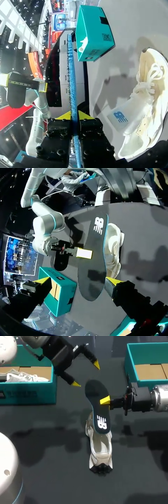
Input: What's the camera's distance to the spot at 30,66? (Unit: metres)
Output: 5.54 meters
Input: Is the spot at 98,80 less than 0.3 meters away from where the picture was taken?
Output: no
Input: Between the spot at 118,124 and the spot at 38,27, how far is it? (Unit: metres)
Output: 8.87 meters
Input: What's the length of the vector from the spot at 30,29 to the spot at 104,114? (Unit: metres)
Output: 9.01 meters
